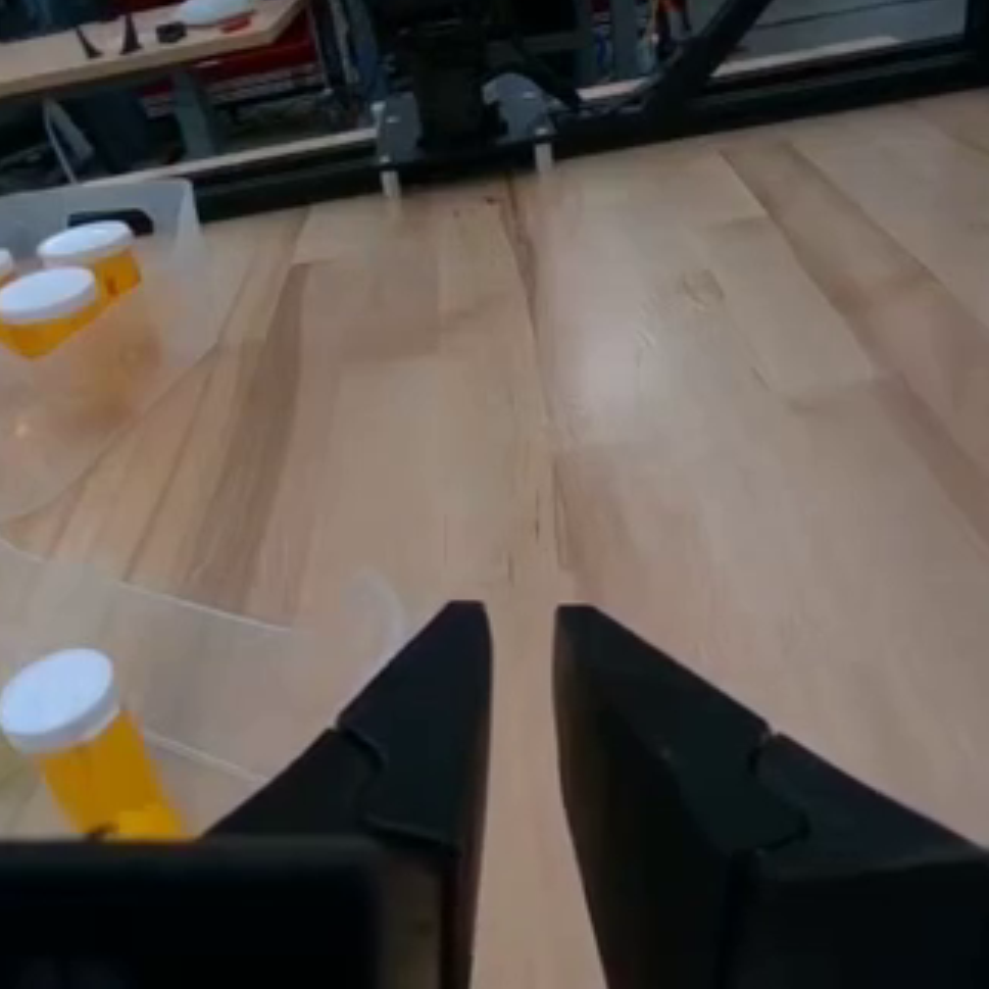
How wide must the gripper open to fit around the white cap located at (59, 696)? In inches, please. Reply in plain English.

The estimated width of the white cap located at (59, 696) is 1.0in.

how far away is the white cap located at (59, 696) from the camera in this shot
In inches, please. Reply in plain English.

The camera is separated from the white cap located at (59, 696) by 8.7in.

